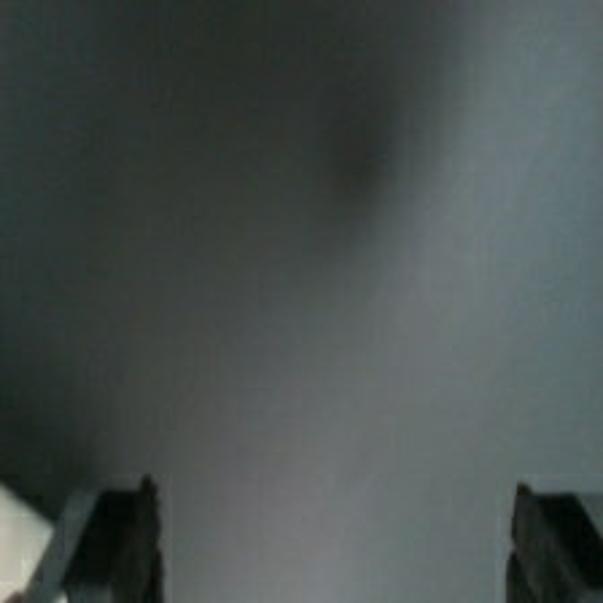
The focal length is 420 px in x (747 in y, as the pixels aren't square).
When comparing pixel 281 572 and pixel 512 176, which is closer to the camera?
pixel 512 176

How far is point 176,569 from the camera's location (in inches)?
6.29

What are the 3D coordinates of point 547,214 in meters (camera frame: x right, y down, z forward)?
(0.078, -0.015, 0.138)

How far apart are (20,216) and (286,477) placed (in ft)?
0.318

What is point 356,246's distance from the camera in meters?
0.136

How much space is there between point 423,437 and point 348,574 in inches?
1.69

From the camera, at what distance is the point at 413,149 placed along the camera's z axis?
0.130m

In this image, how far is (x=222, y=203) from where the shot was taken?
0.130 metres

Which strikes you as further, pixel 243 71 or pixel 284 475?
pixel 284 475

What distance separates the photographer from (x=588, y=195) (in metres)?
0.137

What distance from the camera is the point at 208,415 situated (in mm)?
146

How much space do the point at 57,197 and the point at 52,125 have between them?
0.040 ft

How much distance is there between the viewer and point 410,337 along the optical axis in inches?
5.67

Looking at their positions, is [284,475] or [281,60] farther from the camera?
[284,475]

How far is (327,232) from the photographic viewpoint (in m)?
0.134

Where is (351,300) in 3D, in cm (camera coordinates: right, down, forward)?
(1.5, 0.1, 14.0)

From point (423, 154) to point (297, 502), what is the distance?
0.267 ft

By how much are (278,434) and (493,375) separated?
0.076m

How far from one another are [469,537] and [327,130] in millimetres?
104

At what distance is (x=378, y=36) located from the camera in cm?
12.3

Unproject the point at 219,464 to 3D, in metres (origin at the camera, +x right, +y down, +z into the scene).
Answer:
(-0.030, 0.033, 0.150)
